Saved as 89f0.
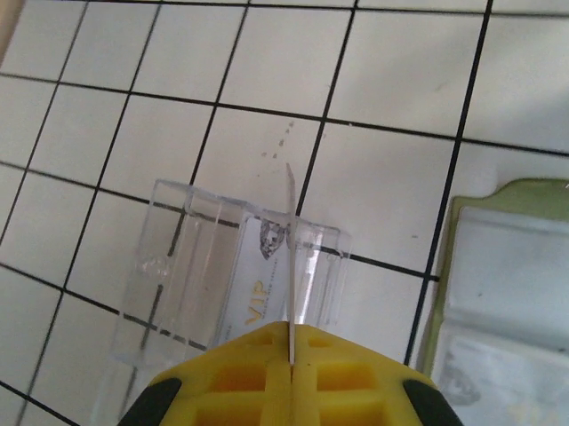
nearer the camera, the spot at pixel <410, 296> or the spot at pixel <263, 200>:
the spot at pixel <410, 296>
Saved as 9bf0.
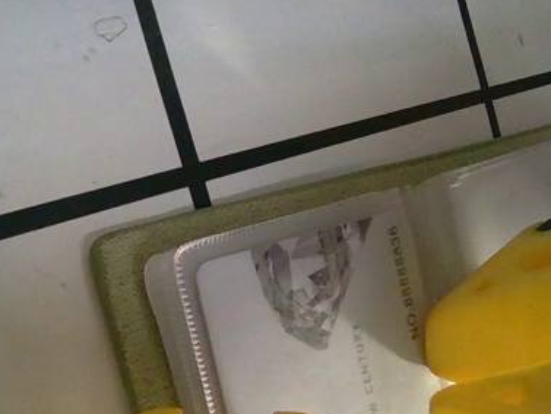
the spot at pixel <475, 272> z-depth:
5.1 inches
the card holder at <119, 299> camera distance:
3.9 inches
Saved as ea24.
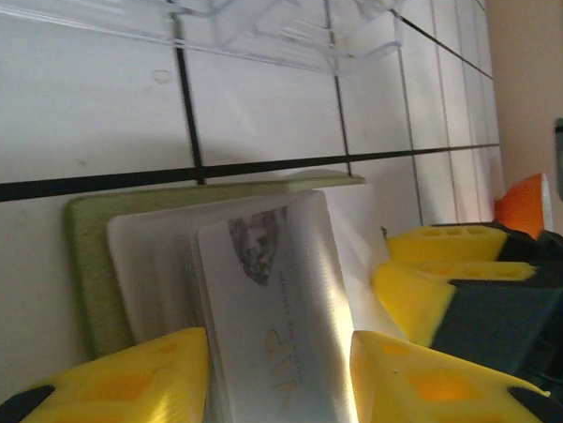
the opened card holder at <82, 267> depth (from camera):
3.5 inches
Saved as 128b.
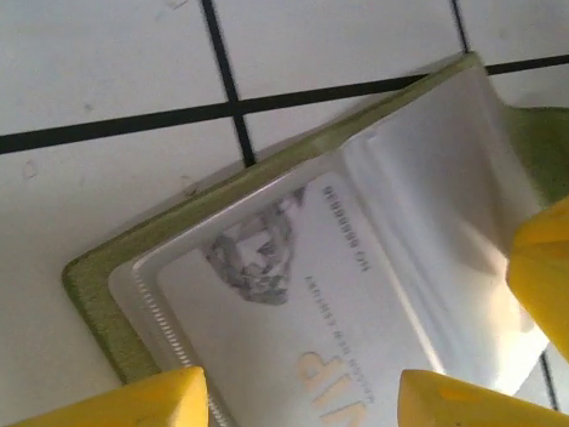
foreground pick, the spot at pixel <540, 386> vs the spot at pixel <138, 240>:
the spot at pixel <138, 240>
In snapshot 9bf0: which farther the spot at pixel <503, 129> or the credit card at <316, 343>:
the spot at pixel <503, 129>
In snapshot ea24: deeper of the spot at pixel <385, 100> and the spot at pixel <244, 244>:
the spot at pixel <385, 100>
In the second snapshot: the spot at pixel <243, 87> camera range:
4.8 inches
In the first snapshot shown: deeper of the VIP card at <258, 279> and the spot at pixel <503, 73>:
the spot at pixel <503, 73>
